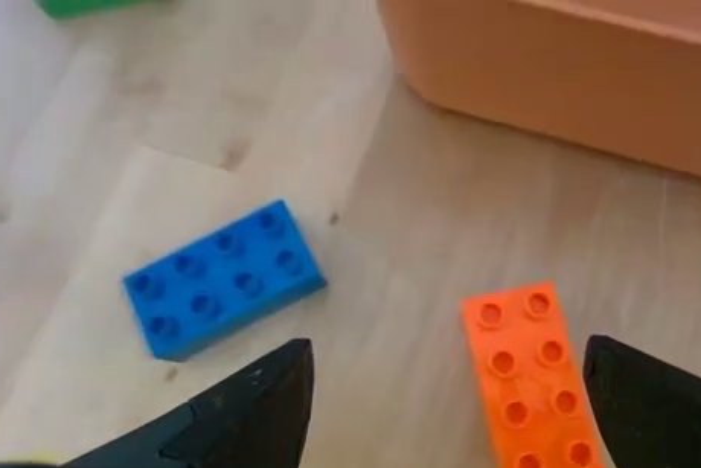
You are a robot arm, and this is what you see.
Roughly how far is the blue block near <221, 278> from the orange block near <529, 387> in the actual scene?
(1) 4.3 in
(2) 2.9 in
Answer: 1
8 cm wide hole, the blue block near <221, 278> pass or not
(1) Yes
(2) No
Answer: 1
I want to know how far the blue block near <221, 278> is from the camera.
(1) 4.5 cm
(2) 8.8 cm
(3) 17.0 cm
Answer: 3
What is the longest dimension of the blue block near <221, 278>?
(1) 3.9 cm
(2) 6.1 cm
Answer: 2
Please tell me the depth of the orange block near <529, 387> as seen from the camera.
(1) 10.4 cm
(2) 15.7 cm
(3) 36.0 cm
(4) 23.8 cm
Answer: 2
